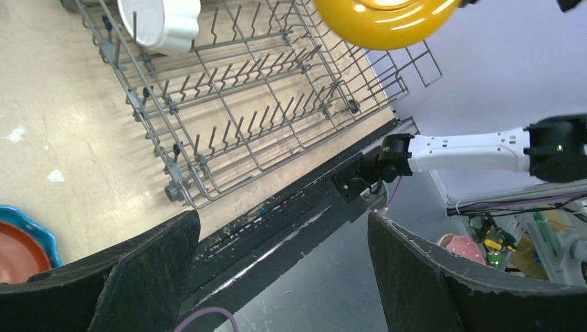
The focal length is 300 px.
Compared to the yellow plate located at (380, 24), does the orange plate located at (23, 256) lie to the left or the right in this wrist-camera image?
(a) left (b) right
Answer: a
Picture-wise, does getting the blue plate located at (13, 216) to the yellow plate located at (380, 24) require moving it down or up?
(a) down (b) up
Answer: b
is the blue plate located at (13, 216) to the right of the robot's gripper?
(a) Yes (b) No
Answer: b
